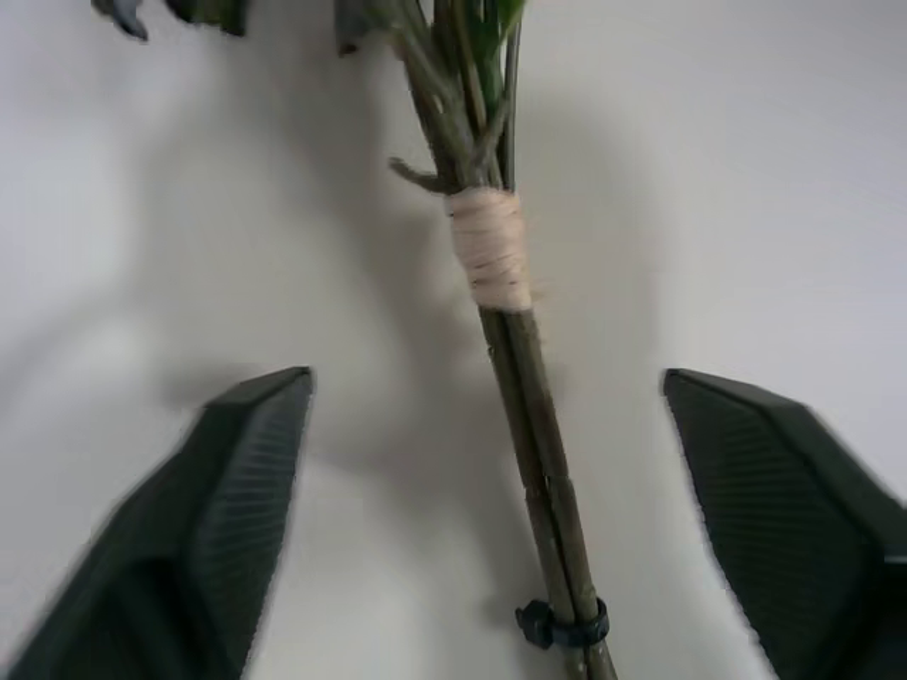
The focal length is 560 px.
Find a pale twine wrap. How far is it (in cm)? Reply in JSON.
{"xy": [489, 248], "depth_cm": 10.6}
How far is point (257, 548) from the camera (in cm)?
7.4
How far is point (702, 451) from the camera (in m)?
0.091
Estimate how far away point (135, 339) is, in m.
0.127
